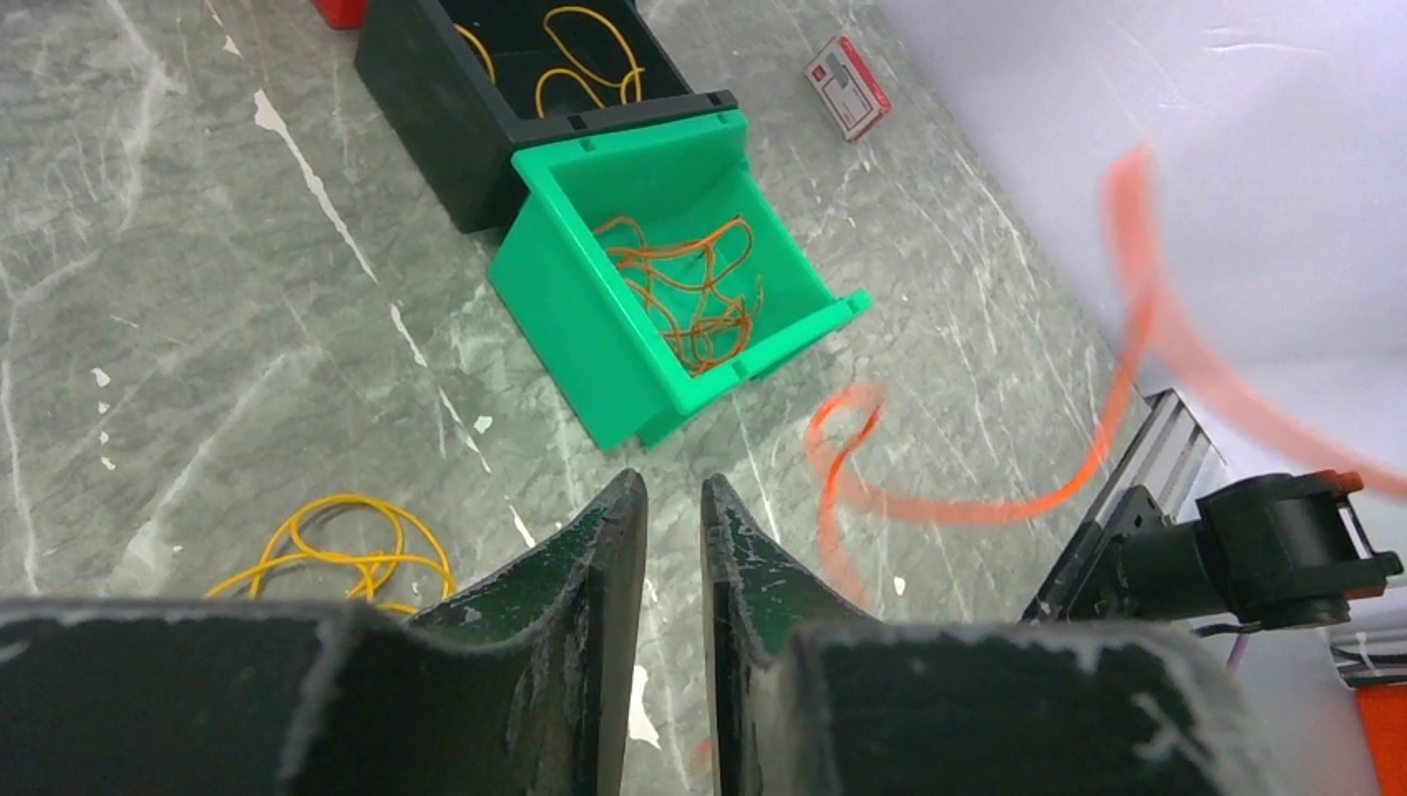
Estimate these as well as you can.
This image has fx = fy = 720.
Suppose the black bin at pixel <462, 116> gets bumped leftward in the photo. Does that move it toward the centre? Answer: No.
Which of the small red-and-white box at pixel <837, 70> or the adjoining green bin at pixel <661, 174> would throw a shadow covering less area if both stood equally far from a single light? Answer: The small red-and-white box.
